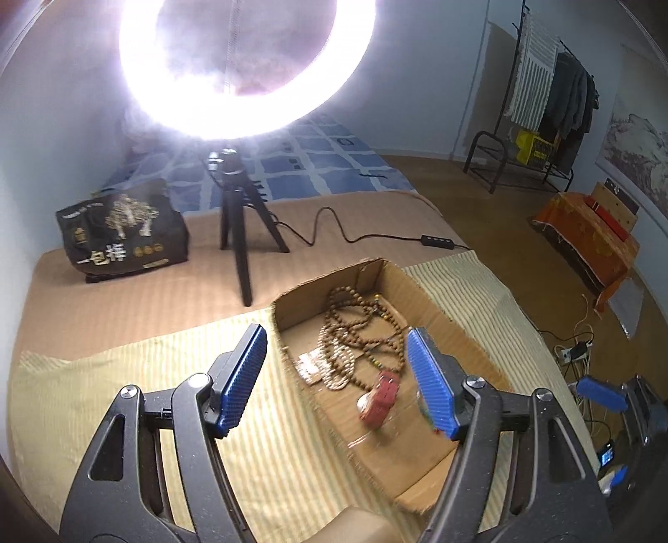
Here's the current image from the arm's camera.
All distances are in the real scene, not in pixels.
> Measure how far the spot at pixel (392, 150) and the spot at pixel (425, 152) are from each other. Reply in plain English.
The Euclidean distance from the spot at pixel (392, 150) to the spot at pixel (425, 152) measures 31 centimetres.
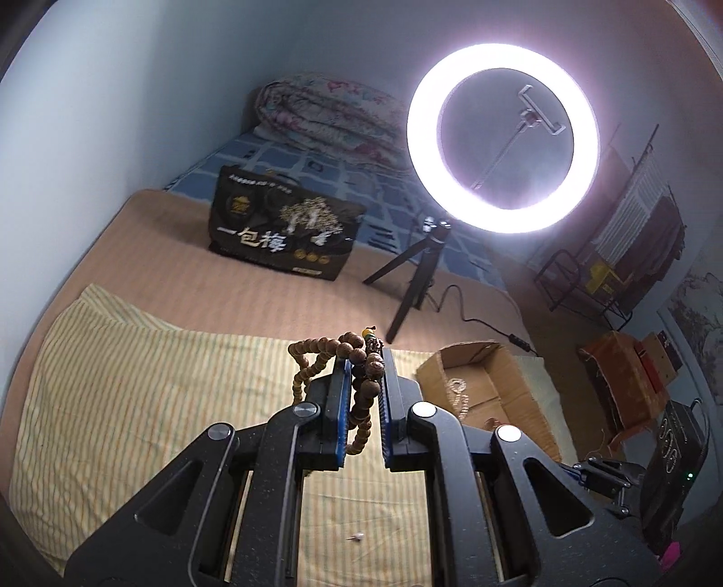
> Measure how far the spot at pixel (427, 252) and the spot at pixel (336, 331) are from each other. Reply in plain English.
The Euclidean distance from the spot at pixel (427, 252) to the spot at pixel (336, 331) measures 18 centimetres.
